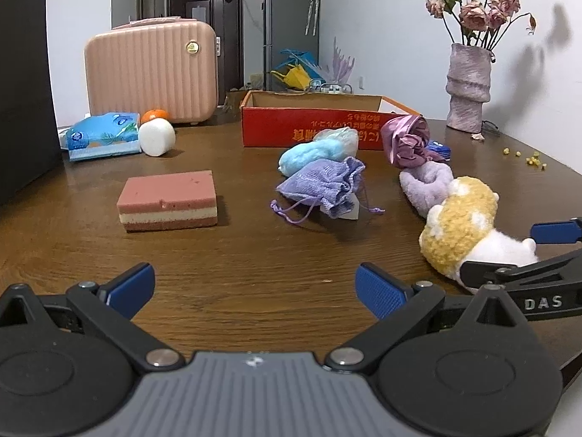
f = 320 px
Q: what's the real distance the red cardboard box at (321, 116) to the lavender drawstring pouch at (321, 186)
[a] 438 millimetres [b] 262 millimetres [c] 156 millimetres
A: b
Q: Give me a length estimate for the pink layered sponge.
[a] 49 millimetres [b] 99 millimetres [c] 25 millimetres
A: b
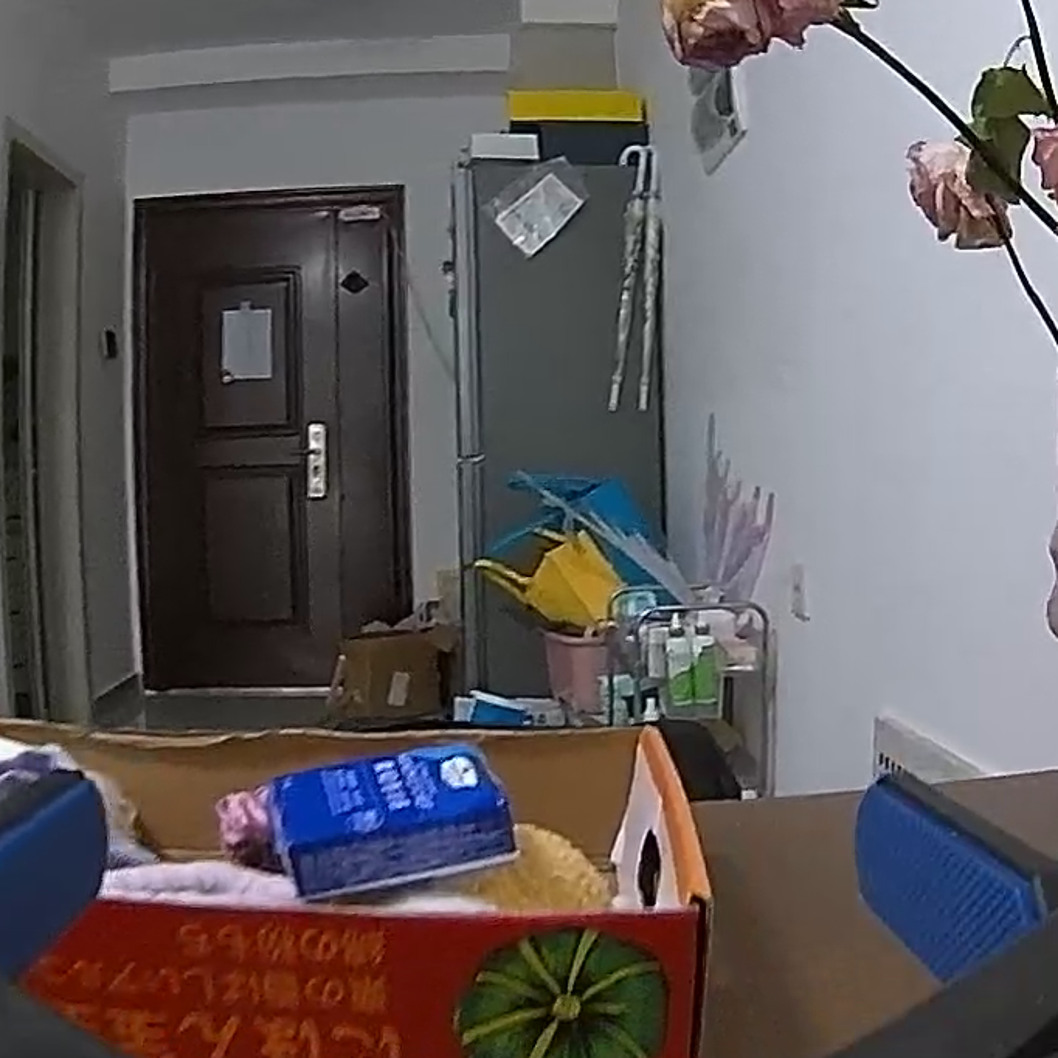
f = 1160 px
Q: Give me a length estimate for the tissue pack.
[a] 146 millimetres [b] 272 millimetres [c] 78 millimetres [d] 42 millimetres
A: c
